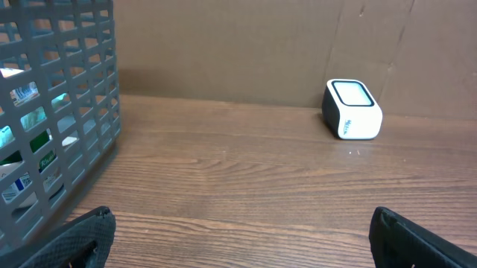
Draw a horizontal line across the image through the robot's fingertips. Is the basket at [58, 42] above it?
Yes

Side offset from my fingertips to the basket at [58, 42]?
Left 17.1 centimetres

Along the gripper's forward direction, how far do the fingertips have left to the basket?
17.1 centimetres

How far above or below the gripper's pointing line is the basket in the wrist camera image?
Up 5.2 centimetres

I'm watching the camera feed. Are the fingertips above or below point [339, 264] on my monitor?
Above

